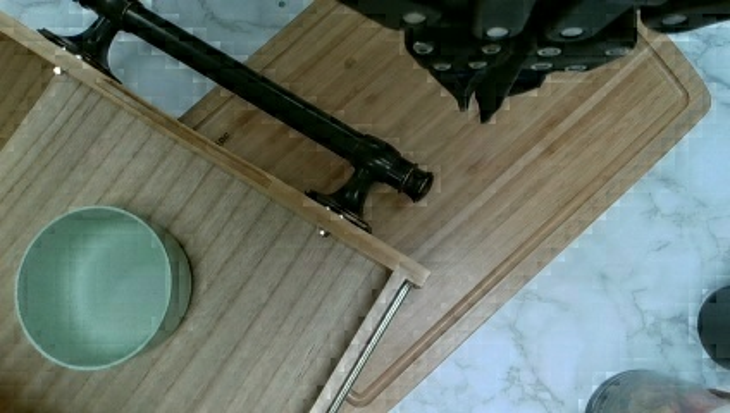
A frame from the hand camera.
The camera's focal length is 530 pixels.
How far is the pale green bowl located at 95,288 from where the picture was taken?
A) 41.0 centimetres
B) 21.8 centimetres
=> A
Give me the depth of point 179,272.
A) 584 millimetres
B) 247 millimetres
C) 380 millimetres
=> C
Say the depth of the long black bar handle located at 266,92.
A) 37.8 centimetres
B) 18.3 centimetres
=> A
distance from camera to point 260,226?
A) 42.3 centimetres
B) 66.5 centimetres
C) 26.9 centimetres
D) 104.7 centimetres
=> A
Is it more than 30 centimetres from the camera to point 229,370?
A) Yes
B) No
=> A
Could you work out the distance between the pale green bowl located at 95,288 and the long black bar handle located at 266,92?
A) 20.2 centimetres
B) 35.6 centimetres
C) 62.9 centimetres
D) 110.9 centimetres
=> A
